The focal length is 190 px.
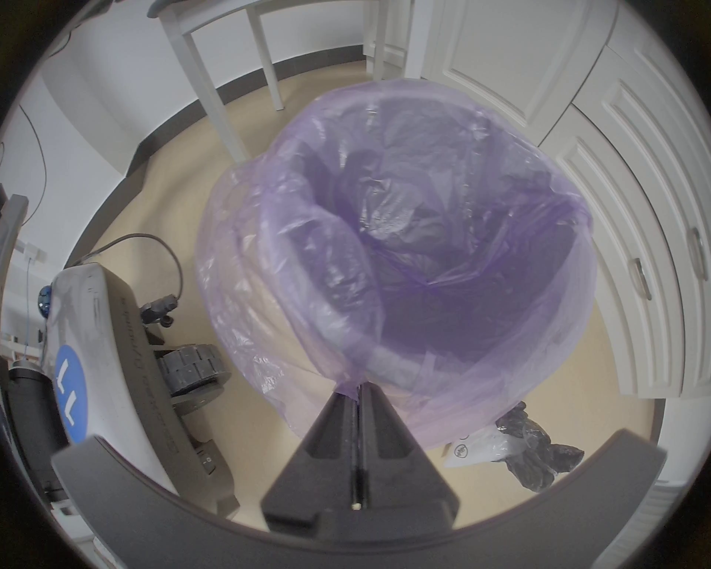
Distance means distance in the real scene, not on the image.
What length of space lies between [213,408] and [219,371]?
139 mm

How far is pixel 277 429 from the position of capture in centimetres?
26.2

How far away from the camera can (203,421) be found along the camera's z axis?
262 millimetres

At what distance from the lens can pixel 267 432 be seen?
261 millimetres

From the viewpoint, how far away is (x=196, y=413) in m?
0.266

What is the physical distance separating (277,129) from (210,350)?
0.612 metres

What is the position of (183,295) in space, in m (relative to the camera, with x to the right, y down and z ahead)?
(-0.374, 0.022, 0.330)

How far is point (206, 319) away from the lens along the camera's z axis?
1.032 feet

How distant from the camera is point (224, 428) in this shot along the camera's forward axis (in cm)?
26.1

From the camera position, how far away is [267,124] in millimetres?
468

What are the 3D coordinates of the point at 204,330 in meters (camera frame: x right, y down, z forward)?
(-0.293, 0.089, 0.309)

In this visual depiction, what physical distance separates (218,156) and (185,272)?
0.378 meters

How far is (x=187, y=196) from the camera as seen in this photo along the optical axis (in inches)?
15.85

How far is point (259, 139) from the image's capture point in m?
0.445

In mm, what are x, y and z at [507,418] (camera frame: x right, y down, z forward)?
(219, 190, 194)

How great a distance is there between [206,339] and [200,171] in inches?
19.63
